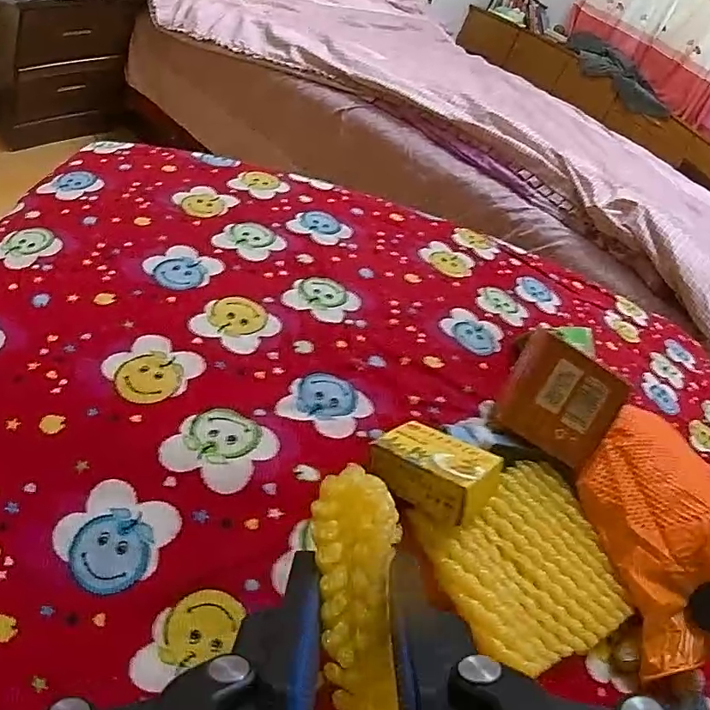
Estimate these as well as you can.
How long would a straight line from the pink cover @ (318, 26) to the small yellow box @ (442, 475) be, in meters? 1.599 meters.
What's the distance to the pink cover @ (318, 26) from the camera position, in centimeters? 120.9 centimeters.
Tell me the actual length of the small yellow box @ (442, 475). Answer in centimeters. 4.5 centimeters.
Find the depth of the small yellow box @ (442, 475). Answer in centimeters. 17.3 centimeters.
